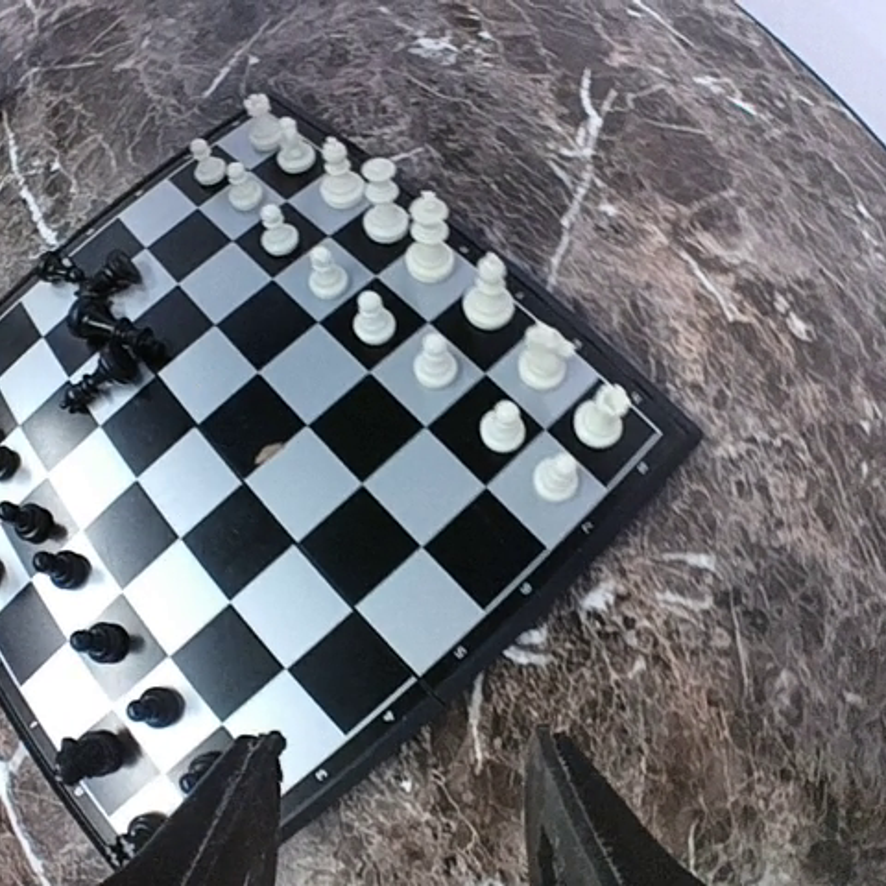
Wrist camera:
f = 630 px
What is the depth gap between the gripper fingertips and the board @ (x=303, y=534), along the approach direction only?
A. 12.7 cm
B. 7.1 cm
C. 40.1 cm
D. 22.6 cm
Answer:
A.
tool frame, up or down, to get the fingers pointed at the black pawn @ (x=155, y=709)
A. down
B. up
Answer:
A.
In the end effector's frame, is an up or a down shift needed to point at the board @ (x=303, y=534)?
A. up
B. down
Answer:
B.
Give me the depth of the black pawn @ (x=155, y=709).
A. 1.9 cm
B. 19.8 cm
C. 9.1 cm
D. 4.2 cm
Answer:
B.
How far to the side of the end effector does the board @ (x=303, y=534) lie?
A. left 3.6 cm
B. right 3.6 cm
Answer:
A.
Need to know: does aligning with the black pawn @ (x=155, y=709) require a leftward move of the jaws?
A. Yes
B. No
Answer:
A.
